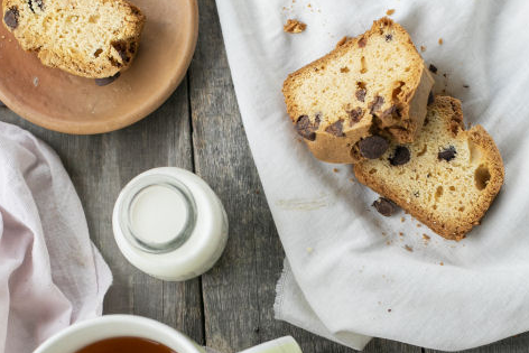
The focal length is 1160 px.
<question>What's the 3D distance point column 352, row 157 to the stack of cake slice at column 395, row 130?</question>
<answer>0.02 m.</answer>
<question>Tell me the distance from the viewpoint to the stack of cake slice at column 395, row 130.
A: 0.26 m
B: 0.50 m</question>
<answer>B</answer>
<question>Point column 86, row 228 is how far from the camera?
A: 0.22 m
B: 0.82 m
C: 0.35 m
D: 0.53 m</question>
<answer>D</answer>
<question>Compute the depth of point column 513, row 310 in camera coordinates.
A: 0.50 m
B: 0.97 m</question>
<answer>A</answer>
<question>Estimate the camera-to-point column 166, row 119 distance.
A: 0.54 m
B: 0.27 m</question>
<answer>A</answer>
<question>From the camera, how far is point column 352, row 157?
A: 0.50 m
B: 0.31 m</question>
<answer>A</answer>
